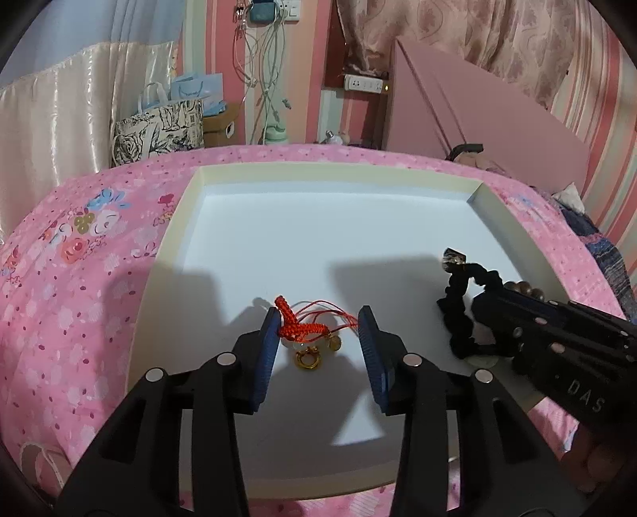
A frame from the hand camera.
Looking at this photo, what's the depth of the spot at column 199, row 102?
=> 49.2 centimeters.
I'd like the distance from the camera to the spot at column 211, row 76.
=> 64.5 centimeters.
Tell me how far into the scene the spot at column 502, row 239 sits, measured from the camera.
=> 22.3 centimeters.
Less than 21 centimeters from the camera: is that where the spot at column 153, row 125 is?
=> No.
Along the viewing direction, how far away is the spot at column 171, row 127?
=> 43.9 centimeters.
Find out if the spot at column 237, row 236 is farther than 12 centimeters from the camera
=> Yes.
